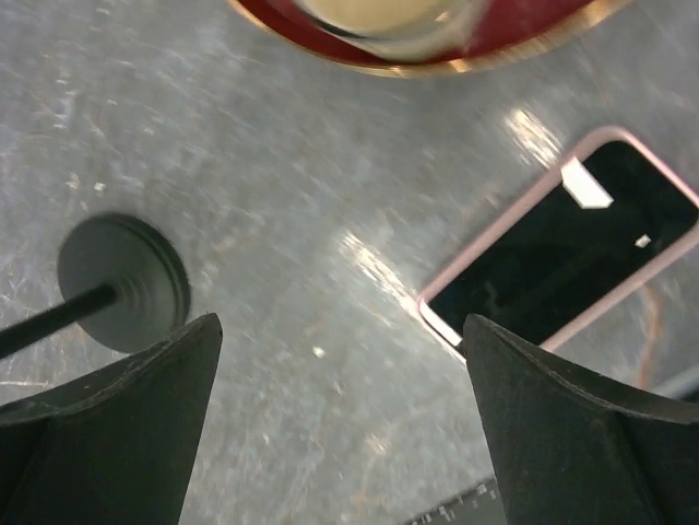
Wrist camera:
**Estimate depth: the phone at (609,216). Answer in a sentence.**
I'd estimate 22.4 cm.

**is the phone at (609,216) on the gripper's right side
Yes or no?**
Yes.

